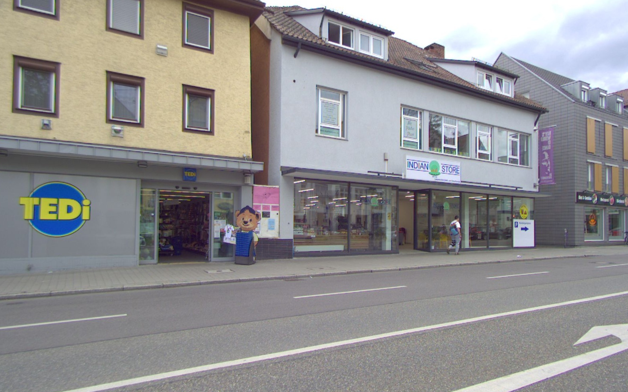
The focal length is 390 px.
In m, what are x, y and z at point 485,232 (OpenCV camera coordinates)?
(9.24, 1.91, 21.19)

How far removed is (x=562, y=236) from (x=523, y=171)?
5.99 metres

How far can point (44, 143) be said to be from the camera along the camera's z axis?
10214 mm

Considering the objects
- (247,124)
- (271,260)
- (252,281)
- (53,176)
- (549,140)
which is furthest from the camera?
(549,140)

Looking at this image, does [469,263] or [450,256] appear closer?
[469,263]

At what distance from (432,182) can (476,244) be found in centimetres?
535

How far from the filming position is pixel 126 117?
40.2ft

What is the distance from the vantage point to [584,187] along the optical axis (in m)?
26.1

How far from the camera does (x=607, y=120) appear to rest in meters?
28.0

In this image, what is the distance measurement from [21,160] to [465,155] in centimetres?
1852

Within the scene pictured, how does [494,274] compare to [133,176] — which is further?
[133,176]

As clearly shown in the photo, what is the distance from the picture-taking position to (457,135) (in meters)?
23.7

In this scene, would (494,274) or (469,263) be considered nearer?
(494,274)

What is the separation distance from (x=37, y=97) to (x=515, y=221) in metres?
22.9

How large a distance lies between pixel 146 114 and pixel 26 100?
3.10 m

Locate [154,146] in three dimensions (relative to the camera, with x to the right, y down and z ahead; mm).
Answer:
(-5081, -1496, 12488)

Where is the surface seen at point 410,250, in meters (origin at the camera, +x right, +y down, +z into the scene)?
(4.28, 2.37, 17.43)

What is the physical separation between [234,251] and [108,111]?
18.5ft

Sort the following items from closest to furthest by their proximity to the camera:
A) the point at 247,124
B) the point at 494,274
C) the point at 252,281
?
the point at 252,281 → the point at 494,274 → the point at 247,124

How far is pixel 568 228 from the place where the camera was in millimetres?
25305

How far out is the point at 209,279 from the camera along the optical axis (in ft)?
32.1

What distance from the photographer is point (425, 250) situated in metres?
17.8

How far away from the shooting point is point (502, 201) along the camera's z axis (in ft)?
96.0
